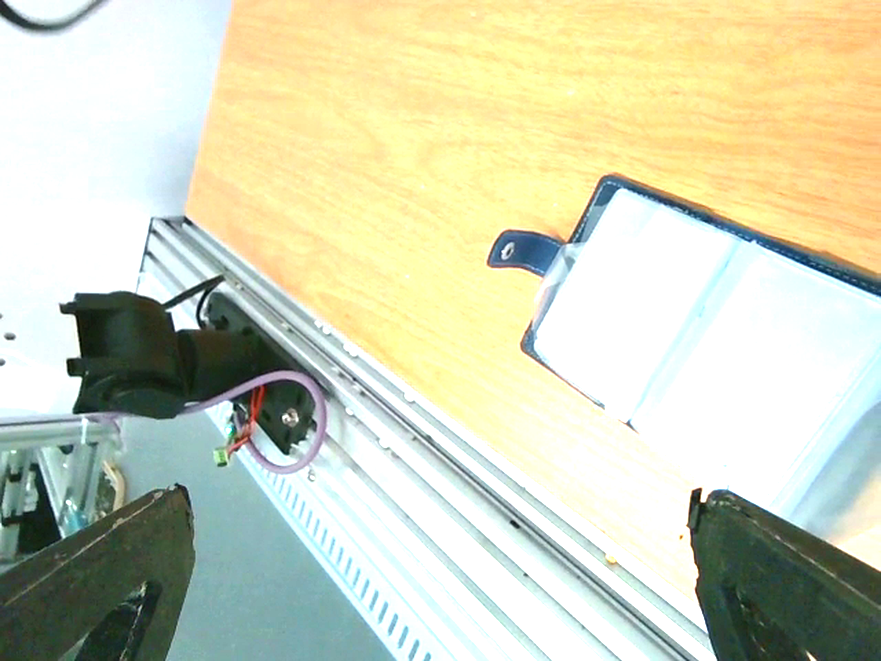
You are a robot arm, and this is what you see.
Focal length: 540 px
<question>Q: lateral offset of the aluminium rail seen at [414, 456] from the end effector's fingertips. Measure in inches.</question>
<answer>0.7 left</answer>
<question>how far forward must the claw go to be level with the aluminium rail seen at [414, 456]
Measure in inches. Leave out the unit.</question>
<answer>8.5</answer>
